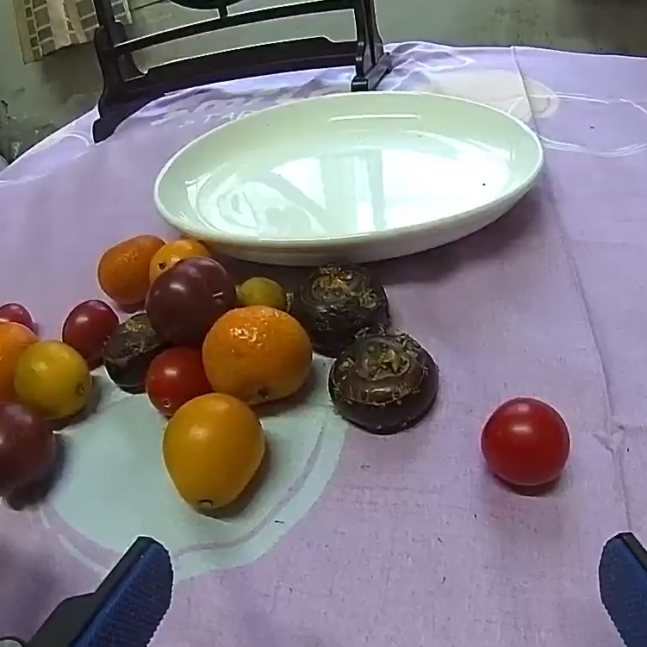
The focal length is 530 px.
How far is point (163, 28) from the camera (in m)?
1.020
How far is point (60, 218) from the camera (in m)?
0.379
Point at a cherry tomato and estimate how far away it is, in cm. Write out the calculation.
Pixel: (525, 443)
Endpoints: (525, 398), (525, 487)
Apparent size = 487 - 398 = 89 px
Physical size ≈ 3.0 cm
Distance from the camera = focal length × physical size / apparent size = 530 × 3.0 / 89 = 17.9 cm
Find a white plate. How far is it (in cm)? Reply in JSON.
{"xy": [358, 175], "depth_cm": 35.0}
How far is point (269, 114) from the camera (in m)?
0.395
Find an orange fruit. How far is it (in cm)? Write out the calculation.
Pixel: (258, 353)
Endpoints: (204, 365), (309, 342)
Apparent size = √((309 - 204)² + (365 - 342)²) = 107 px
Physical size ≈ 4.2 cm
Distance from the camera = focal length × physical size / apparent size = 530 × 4.2 / 107 = 20.8 cm
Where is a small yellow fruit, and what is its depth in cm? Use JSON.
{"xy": [52, 381], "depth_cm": 20.4}
